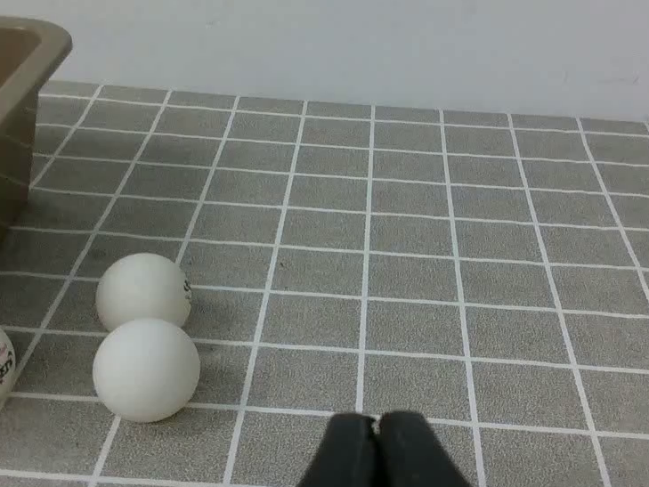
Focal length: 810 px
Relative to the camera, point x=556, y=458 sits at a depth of 318 millimeters.
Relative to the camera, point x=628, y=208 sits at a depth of 480 millimeters.
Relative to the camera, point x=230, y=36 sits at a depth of 565 millimeters.
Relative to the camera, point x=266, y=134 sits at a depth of 540 millimeters.
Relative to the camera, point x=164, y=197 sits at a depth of 470 millimeters.
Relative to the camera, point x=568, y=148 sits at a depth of 542 millimeters.
